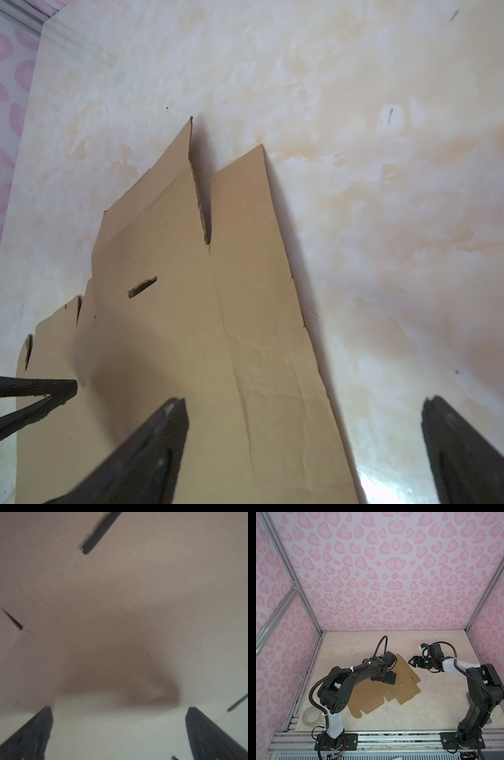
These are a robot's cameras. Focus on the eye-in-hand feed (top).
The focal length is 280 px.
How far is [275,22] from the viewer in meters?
0.192

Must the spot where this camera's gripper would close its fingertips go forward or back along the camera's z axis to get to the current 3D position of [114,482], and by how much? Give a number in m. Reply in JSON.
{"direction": "back", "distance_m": 0.025}

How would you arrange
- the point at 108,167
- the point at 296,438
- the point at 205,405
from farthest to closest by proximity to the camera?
1. the point at 108,167
2. the point at 205,405
3. the point at 296,438

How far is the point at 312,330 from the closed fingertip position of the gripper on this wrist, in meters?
0.059

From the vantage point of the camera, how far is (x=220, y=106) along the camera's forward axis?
21.9 centimetres

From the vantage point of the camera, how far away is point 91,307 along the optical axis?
30.6cm

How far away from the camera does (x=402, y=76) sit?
12.9 centimetres

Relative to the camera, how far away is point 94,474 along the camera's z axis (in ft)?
0.233

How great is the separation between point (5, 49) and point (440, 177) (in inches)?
30.60

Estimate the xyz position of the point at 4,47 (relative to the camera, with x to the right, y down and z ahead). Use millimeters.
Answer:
(-433, -346, 600)

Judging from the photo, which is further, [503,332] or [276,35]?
[276,35]

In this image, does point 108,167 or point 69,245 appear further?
point 69,245

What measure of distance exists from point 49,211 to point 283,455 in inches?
16.68

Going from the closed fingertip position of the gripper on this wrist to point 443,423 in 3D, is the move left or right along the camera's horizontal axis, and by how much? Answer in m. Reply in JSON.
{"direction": "right", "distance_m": 0.038}

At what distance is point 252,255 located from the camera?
17.7cm

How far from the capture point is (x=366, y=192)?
5.31 inches

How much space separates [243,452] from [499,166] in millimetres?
185

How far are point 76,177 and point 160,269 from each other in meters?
0.231

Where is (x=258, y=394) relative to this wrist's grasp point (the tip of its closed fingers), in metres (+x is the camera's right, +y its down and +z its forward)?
(-0.011, 0.025, 0.069)

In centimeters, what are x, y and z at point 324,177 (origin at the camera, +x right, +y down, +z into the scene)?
(4.1, -3.9, 15.3)

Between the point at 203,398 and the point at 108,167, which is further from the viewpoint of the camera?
the point at 108,167

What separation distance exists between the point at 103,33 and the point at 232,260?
36.4 centimetres

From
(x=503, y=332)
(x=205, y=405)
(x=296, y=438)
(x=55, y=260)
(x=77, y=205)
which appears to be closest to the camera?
(x=503, y=332)

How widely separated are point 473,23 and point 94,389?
1.175 ft

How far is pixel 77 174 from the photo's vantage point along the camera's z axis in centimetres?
38.2

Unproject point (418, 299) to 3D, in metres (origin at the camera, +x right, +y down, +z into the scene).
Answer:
(0.074, 0.020, 0.114)

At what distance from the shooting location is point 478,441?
0.203 ft
